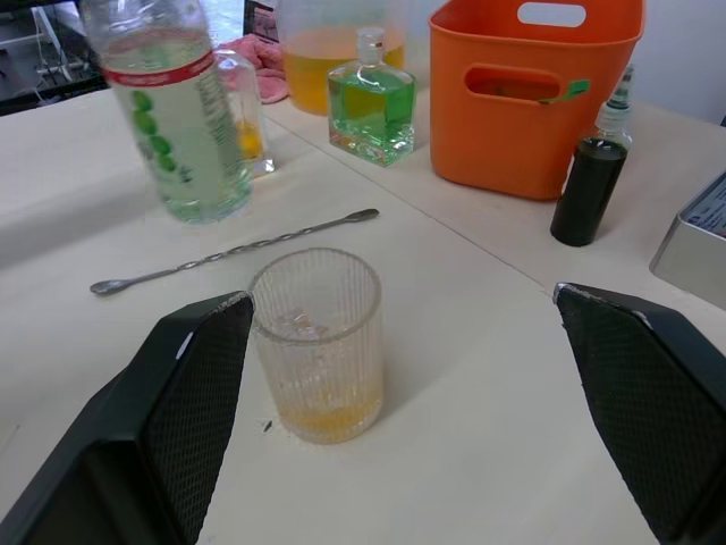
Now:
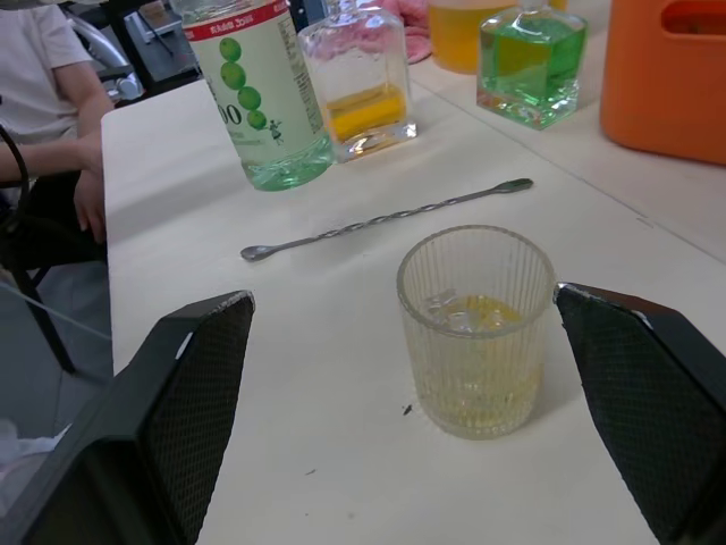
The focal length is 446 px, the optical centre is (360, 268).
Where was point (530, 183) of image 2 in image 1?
[376, 213]
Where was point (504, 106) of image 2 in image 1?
[353, 145]
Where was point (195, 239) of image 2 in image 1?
[36, 276]
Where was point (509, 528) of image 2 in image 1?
[362, 517]
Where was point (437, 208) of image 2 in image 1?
[293, 237]
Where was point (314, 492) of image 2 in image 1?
hidden
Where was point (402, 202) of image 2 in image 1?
[260, 233]
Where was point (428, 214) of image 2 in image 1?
[285, 242]
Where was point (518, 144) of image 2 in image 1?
[366, 179]
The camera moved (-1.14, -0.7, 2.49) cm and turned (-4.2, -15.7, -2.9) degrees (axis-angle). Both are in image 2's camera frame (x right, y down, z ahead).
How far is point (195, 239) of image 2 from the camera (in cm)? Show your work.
In image 1: (36, 276)
Lens distortion: small
With the camera's turn undone = (36, 276) rotated by (4.2, 15.7, 2.9) degrees = (195, 233)
Disparity in y = 233 - 239 = -6 px, too small to triangulate
Estimated depth ≈ 39.6 cm
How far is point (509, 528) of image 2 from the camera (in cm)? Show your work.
In image 1: (362, 517)
Lens distortion: small
With the camera's turn undone = (362, 517) rotated by (4.2, 15.7, 2.9) degrees = (473, 486)
Disparity in y = 486 - 528 = -42 px
Pixels from centre = 486 - 268 = 218 px
Depth = (focal length · move down - pixels from centre · move ahead) / disparity = (446 · (-0.7) - 218 · 2.49) / (-42) = (-312.2 - 542.82) / (-42) = -855.02 / (-42) = 20.4 cm
